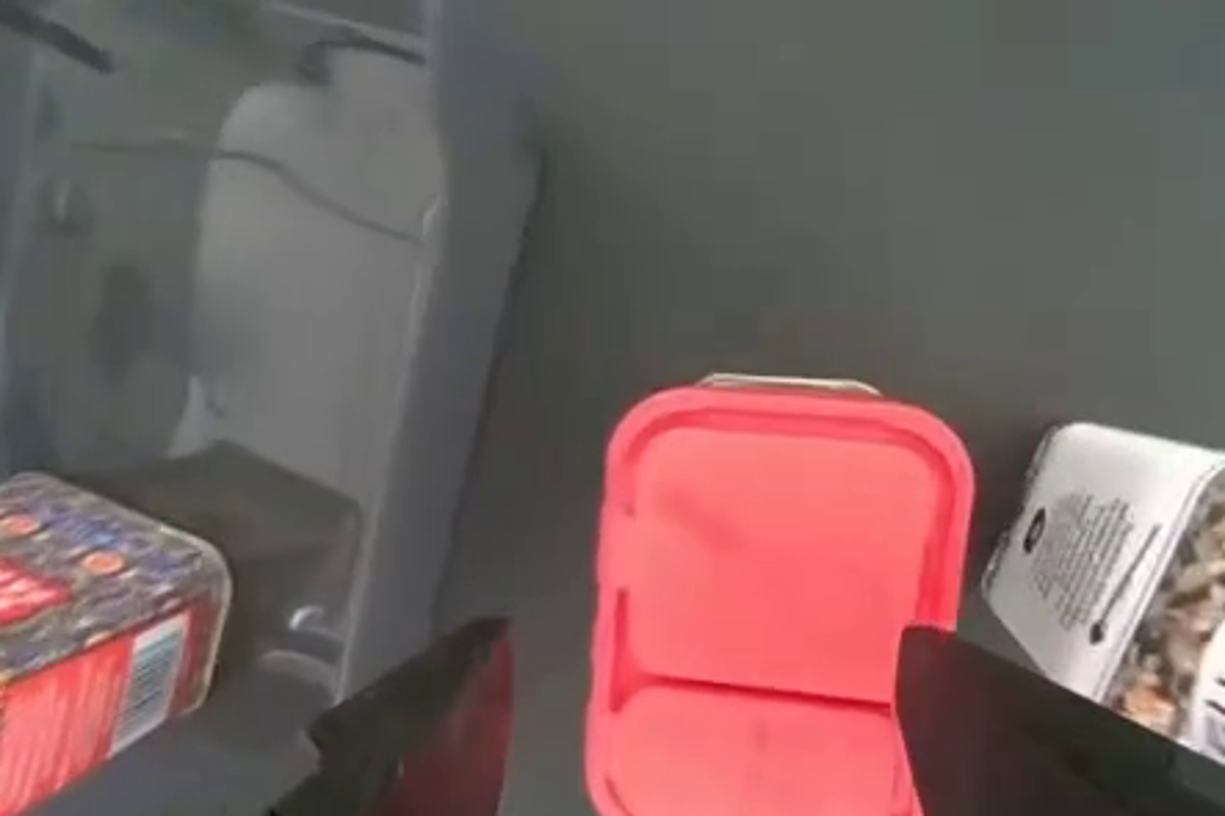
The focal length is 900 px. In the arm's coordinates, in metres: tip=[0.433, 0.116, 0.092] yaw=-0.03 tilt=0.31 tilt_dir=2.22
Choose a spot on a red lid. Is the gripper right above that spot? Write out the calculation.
Red lid: at (786, 493)
Going straight down, the gripper lands at: (721, 631)
Gap right in the image ≈ 0.008 m
Gap up in the image ≈ 0.018 m
Image right, in the arm's axes = (cos(yaw), sin(yaw)) = (cos(-0.03), sin(-0.03)) = (1.000, -0.030)
Image up, in the arm's axes = (-sin(yaw), cos(yaw)) = (0.030, 1.000)
Move = gap right × image right + gap up × image up = 0.008 × (1.000, -0.030) + 0.018 × (0.030, 1.000) = (0.009, 0.018) m
New position = tip + move = (0.433, 0.116) + (0.009, 0.018) = (0.442, 0.134) m
Distance to move = √(0.009² + 0.018²) = 0.02012 m
Lined up (within 0.02 m)? 0.02012 ≥ 0.02, so no
